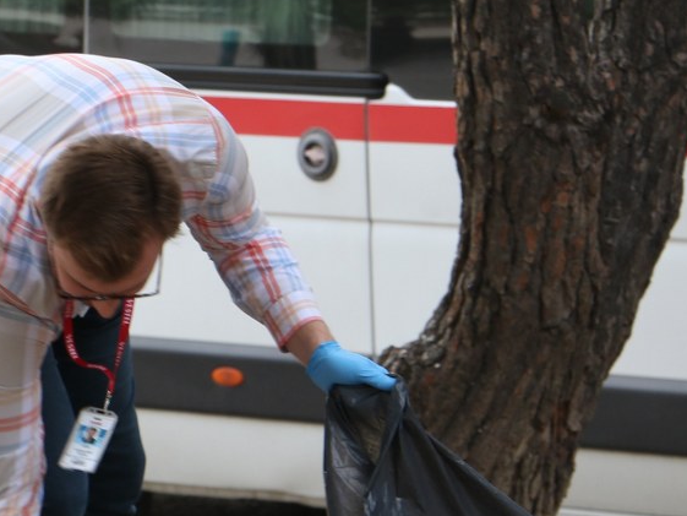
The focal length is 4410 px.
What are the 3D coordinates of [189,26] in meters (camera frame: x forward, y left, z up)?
(12.71, 0.44, 0.67)

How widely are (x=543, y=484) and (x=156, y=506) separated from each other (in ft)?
24.3

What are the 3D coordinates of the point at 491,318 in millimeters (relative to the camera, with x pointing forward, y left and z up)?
(8862, -297, -120)

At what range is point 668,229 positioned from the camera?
9211mm

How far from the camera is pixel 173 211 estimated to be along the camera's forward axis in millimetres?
6323

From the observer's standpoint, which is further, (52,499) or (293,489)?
(293,489)

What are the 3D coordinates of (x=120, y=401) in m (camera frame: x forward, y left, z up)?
(7.86, 0.40, -0.26)

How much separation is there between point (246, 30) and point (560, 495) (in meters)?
3.52

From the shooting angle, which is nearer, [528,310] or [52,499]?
[52,499]

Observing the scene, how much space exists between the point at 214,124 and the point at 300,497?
578 centimetres

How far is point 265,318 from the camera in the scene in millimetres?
7588

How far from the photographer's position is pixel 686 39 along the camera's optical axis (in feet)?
30.0

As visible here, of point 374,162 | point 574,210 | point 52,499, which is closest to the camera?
point 52,499

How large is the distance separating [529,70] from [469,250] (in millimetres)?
431

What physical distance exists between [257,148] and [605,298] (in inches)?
140

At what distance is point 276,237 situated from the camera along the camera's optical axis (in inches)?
296

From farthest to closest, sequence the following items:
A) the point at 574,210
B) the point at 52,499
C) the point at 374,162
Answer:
the point at 374,162 → the point at 574,210 → the point at 52,499

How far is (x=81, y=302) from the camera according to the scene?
6.82 m

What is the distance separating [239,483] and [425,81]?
1487 millimetres

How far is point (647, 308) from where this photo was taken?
11947mm

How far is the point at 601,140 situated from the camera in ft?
28.9

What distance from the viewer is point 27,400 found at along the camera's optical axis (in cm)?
676

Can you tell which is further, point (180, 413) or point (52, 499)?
point (180, 413)
